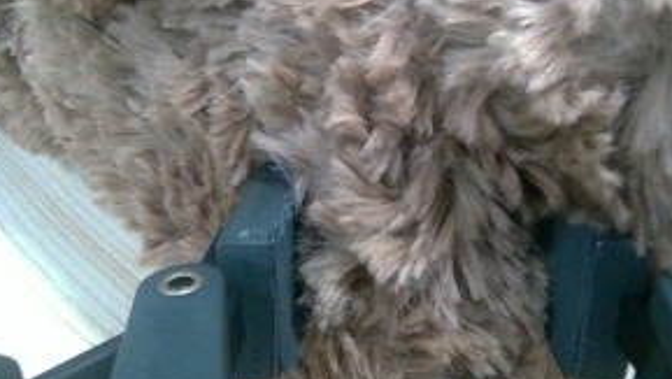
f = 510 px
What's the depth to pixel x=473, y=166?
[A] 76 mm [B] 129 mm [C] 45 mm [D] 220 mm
A
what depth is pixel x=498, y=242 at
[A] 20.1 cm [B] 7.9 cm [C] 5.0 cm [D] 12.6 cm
B
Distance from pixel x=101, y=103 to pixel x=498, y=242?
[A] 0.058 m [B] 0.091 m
B
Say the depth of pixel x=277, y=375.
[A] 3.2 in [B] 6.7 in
A
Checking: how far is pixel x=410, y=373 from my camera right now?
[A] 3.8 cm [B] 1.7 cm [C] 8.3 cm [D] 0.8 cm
C
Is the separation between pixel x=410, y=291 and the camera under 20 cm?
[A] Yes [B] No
A
